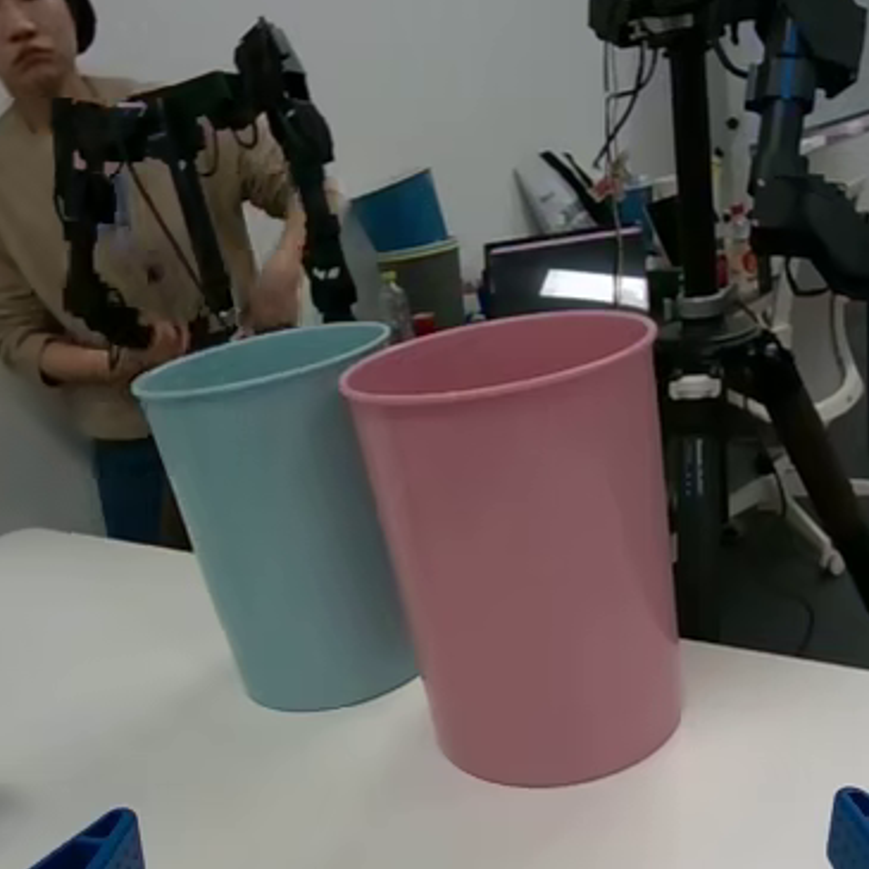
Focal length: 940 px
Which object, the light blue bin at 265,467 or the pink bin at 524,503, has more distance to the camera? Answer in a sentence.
Of the light blue bin at 265,467 and the pink bin at 524,503, the one with the larger depth is the light blue bin.
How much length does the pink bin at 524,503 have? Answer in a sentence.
The longest measurement of the pink bin at 524,503 is around 267 millimeters.
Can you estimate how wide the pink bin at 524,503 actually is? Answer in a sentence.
The pink bin at 524,503 measures 141 millimeters across.
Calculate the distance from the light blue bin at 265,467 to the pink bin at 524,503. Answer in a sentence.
The distance of the light blue bin at 265,467 from the pink bin at 524,503 is about 183 millimeters.
